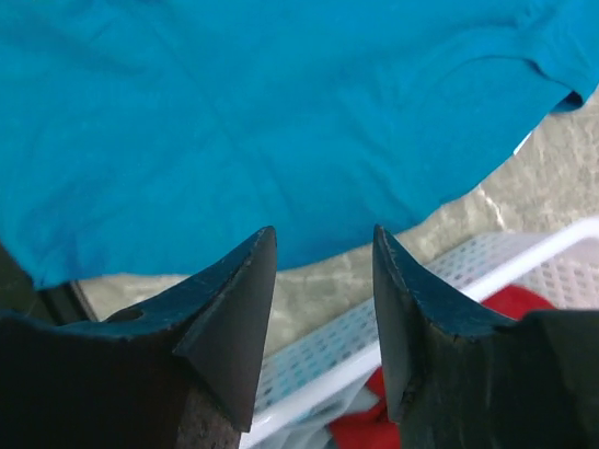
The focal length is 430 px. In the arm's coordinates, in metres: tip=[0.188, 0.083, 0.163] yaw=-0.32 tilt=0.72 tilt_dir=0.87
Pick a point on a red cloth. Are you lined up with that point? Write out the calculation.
Red cloth: pixel (367, 429)
Going straight down, the gripper lands at: (261, 165)
Gap right in the picture ≈ 0.051 m
Gap up in the picture ≈ -0.163 m
Picture right, in the arm's axes = (cos(yaw), sin(yaw)) = (cos(-0.32), sin(-0.32)) = (0.949, -0.315)
Picture up, in the arm's axes = (-sin(yaw), cos(yaw)) = (0.315, 0.949)
Move = gap right × picture right + gap up × picture up = 0.051 × (0.949, -0.315) + (-0.163) × (0.315, 0.949) = (-0.003, -0.171) m
Target = tip + move = (0.188, 0.083) + (-0.003, -0.171) = (0.185, -0.088) m
Distance to move = √((-0.003)² + (-0.171)²) = 0.171 m
Lined up (within 0.02 m)? 0.171 ≥ 0.02, so no
